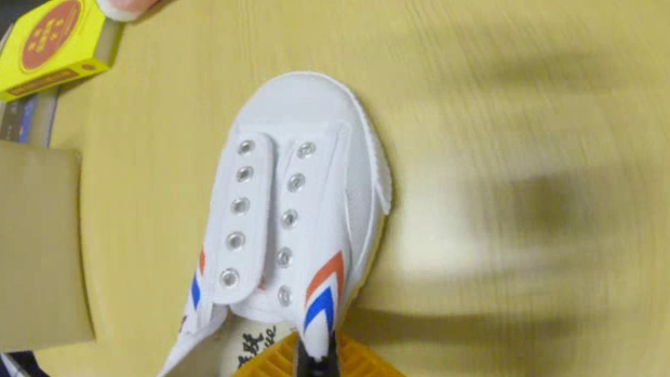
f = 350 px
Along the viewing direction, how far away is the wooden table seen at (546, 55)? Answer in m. Roughly 0.157 m
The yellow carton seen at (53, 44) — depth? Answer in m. Roughly 0.307 m
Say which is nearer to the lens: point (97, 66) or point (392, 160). Point (392, 160)
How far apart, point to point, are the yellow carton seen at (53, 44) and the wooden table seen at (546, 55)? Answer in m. Roughly 0.535 m
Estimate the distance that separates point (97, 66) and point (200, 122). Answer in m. Roughly 0.223 m
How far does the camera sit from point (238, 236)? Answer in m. Roughly 0.153 m
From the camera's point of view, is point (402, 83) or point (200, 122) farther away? Point (200, 122)
